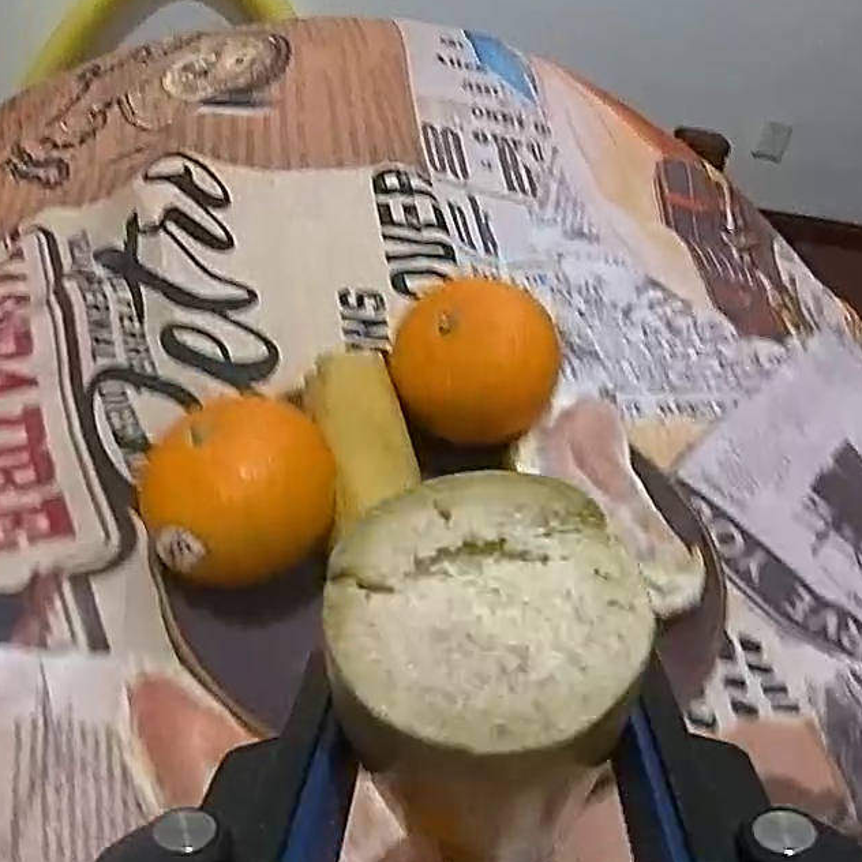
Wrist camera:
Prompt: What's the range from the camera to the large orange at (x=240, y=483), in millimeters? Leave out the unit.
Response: 235

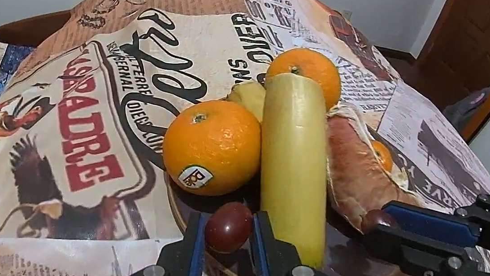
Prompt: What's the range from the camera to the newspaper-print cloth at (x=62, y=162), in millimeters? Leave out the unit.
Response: 167

